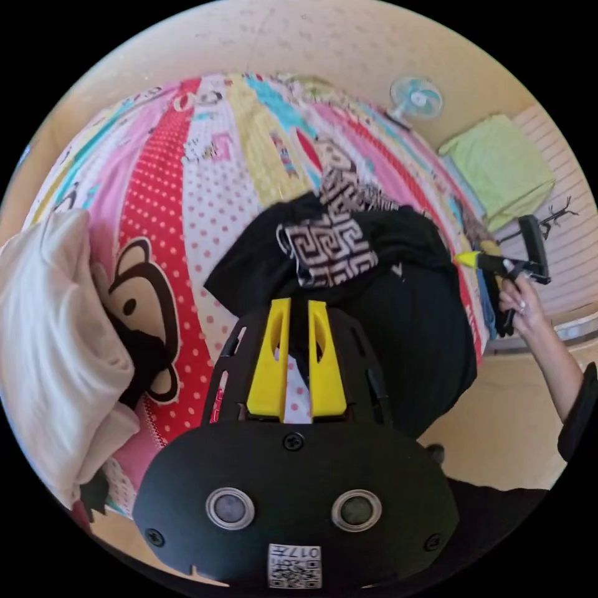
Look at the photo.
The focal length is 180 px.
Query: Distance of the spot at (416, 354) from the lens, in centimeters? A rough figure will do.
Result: I'd say 24 cm.
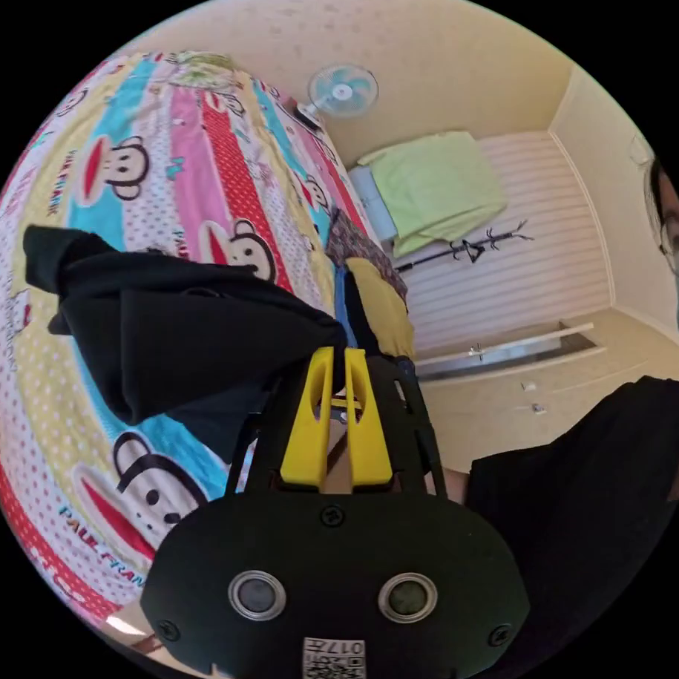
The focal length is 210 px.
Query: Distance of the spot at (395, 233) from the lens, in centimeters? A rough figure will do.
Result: I'd say 165 cm.
